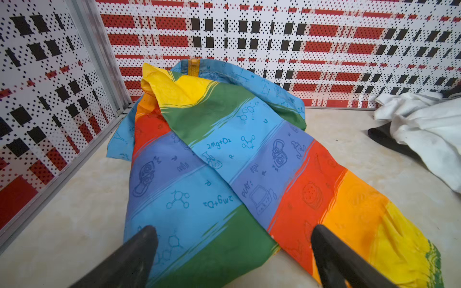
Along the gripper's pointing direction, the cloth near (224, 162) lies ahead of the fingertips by 8.9 centimetres.
